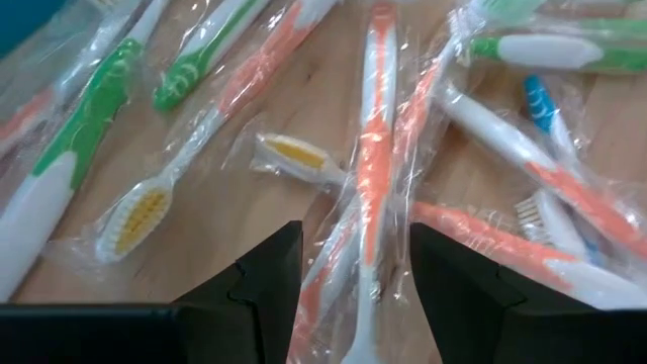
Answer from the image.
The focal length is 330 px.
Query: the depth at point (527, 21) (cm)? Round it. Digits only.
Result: 15
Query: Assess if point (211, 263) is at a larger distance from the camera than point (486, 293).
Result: Yep
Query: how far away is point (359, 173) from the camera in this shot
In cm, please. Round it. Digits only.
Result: 12
